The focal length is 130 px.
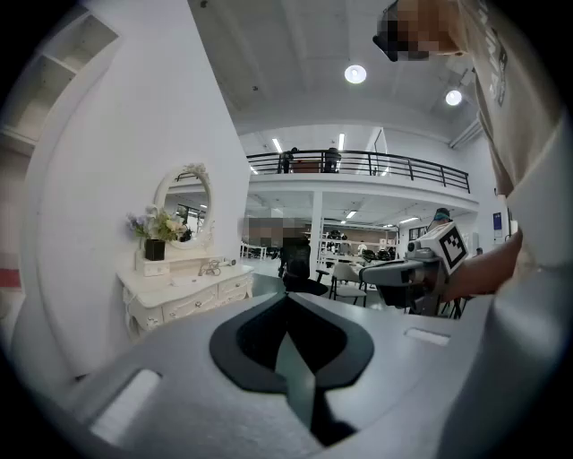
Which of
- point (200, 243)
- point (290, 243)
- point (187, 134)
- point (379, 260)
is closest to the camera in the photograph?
point (187, 134)

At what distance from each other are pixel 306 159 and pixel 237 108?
3.465 m

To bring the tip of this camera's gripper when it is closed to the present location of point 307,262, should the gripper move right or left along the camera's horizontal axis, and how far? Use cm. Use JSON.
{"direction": "right", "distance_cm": 33.6}

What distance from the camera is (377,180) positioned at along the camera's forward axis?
10.318 feet

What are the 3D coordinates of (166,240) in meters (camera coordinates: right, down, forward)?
(-0.862, 0.099, 0.779)

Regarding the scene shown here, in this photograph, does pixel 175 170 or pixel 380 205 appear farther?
pixel 380 205

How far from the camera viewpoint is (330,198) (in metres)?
4.012

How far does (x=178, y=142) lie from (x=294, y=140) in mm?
5812

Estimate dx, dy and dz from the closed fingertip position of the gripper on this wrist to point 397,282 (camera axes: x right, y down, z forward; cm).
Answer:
(17.1, 3.7, 6.2)

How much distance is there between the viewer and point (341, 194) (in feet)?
11.881

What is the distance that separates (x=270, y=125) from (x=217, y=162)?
164.88 inches

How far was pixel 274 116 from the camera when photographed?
12.933 ft

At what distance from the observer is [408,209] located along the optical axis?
3931 millimetres

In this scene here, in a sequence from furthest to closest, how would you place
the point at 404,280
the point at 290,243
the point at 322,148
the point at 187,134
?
the point at 322,148, the point at 290,243, the point at 187,134, the point at 404,280

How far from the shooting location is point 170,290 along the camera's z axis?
20.01 inches

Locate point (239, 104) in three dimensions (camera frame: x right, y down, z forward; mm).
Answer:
(-1805, -4663, 3921)

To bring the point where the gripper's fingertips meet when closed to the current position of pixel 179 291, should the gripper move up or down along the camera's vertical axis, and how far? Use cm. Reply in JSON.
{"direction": "down", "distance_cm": 27.2}

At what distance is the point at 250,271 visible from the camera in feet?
3.927

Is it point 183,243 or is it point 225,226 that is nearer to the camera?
point 183,243

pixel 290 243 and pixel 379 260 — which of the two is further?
pixel 379 260

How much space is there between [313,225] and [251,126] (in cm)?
431.0

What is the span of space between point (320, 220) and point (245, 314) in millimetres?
3439

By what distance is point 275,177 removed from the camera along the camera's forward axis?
12.352ft

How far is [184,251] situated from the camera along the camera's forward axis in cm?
94.0

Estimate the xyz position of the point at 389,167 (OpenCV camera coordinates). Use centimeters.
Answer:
(310.9, -180.7, 330.1)

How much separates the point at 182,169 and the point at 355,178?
369.4cm

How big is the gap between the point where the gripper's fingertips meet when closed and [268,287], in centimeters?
317.4
